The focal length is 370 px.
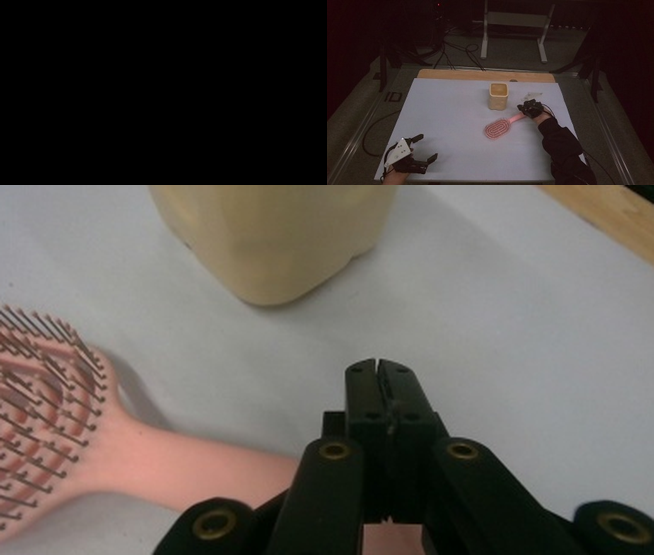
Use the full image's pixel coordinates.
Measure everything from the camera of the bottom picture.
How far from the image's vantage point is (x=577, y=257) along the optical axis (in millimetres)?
202

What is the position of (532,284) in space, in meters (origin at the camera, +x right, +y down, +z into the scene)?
(0.106, -0.044, 0.187)

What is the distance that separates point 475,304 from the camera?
17.7 cm

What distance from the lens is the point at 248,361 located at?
5.91 inches

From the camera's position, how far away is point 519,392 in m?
0.157

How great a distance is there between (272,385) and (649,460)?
0.520 ft

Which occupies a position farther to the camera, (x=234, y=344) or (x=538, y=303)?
(x=538, y=303)

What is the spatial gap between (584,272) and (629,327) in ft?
0.121

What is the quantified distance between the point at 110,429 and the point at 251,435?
45mm

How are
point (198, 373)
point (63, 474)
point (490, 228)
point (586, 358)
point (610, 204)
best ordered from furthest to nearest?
point (610, 204), point (490, 228), point (586, 358), point (198, 373), point (63, 474)

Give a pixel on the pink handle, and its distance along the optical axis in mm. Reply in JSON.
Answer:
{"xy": [200, 470], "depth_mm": 107}

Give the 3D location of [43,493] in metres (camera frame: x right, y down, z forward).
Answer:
(-0.080, 0.035, 0.106)

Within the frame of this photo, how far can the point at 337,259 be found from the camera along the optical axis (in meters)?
0.154

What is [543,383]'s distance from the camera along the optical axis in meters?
0.160

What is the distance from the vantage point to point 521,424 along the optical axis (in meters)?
0.150

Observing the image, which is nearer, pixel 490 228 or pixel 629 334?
pixel 629 334

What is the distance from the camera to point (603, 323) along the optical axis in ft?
0.594

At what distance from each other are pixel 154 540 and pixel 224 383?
5.8 cm
